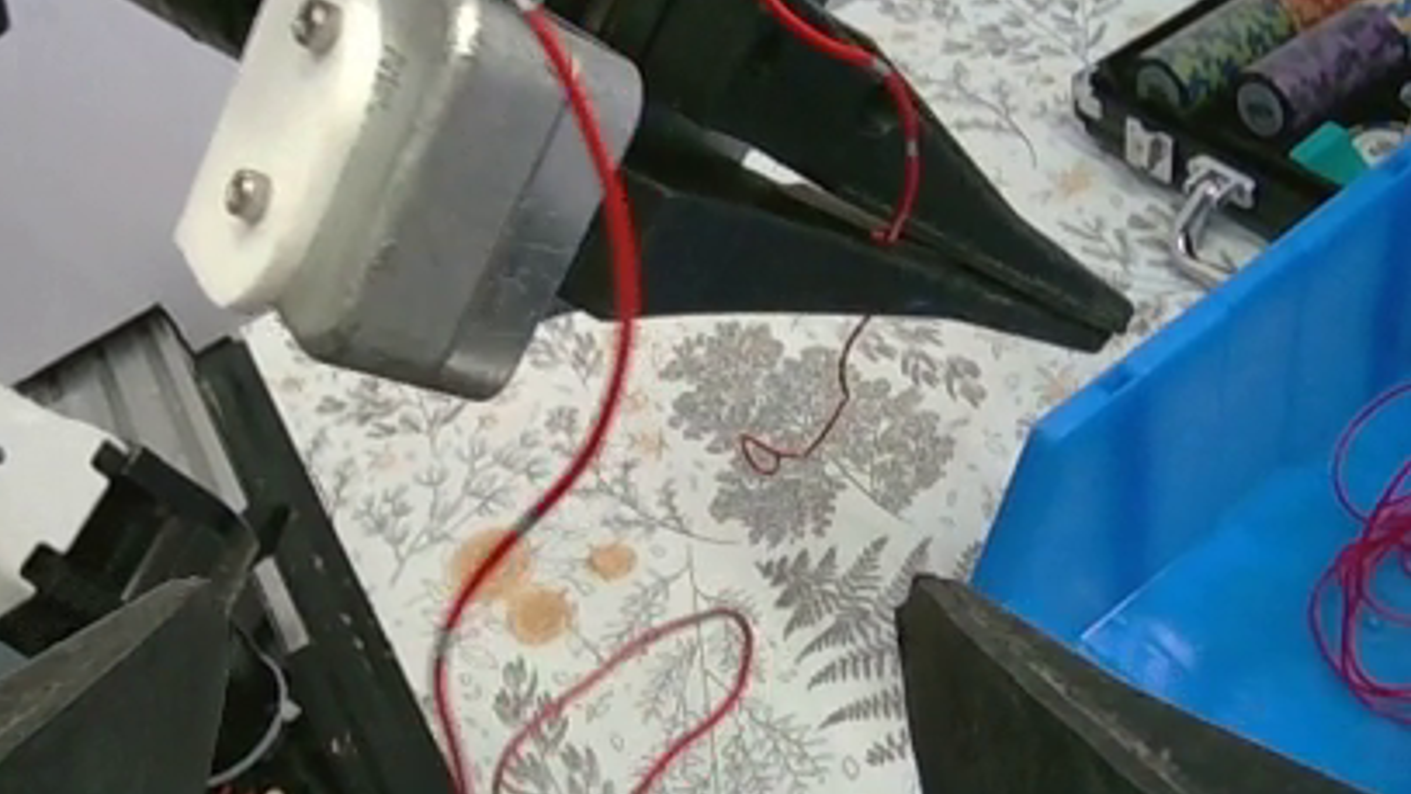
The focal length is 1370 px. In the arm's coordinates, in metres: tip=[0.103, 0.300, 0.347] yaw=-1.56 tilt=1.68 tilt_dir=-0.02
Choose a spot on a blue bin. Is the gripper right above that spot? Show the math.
Blue bin: pixel (1170, 525)
Spot straight below the gripper: below the image
Error right in the image ~ 0.137 m
Error up in the image ~ 0.237 m
Image right, in the arm's axes = (cos(yaw), sin(yaw)) = (cos(-1.56), sin(-1.56)) = (0.011, -1.000)
Image up, in the arm's axes = (-sin(yaw), cos(yaw)) = (1.000, 0.011)
Move = error right * image right + error up * image up = 0.137 * (0.011, -1.000) + 0.237 * (1.000, 0.011) = (0.239, -0.134) m
New position = tip + move = (0.103, 0.300) + (0.239, -0.134) = (0.342, 0.166) m
Length of the move = sqrt(0.239**2 + (-0.134)**2) = 0.274 m
Lined up (within 0.02 m)? 0.274 >= 0.02, so no
